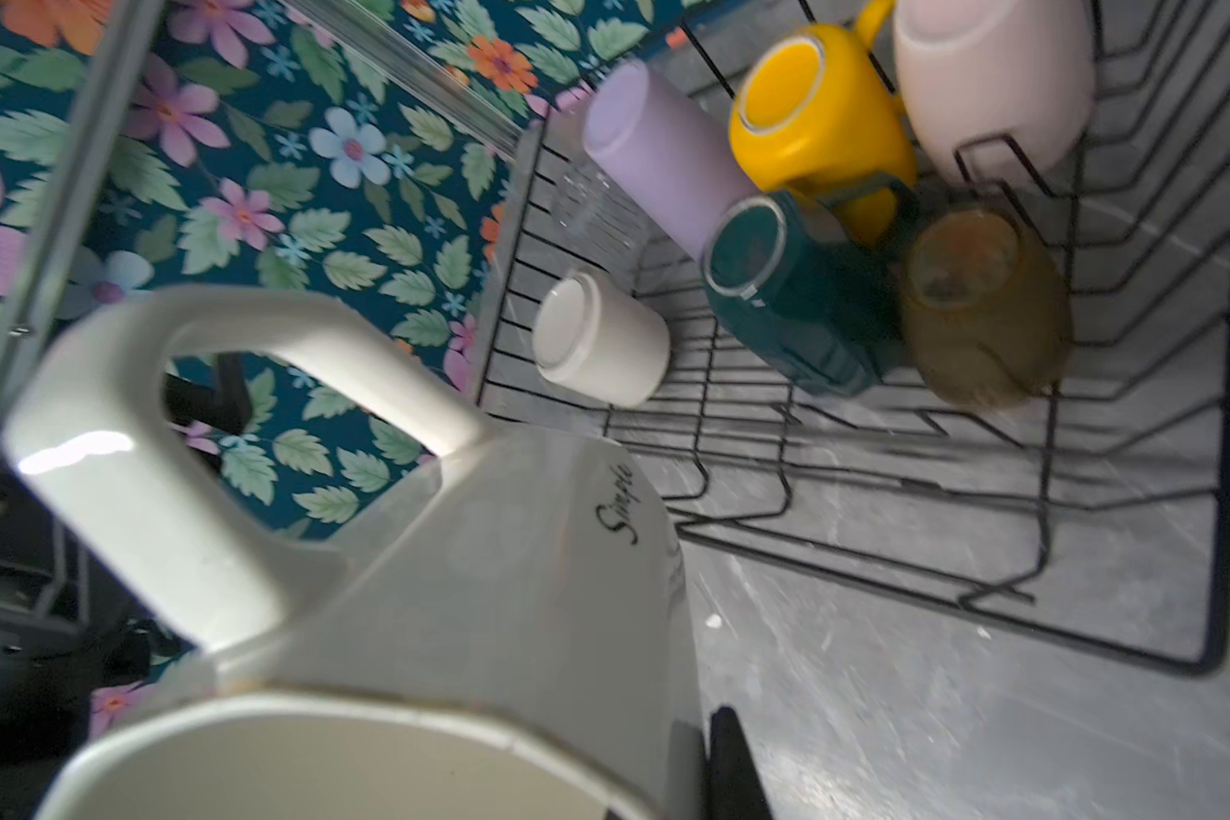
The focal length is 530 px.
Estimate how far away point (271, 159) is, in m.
0.630
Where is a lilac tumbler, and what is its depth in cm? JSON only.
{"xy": [660, 146], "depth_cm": 32.6}
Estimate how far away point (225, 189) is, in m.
0.600
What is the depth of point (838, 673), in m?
0.324
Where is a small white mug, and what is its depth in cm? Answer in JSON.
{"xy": [597, 337], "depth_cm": 38.9}
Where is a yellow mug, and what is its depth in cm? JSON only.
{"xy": [818, 133], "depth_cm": 26.9}
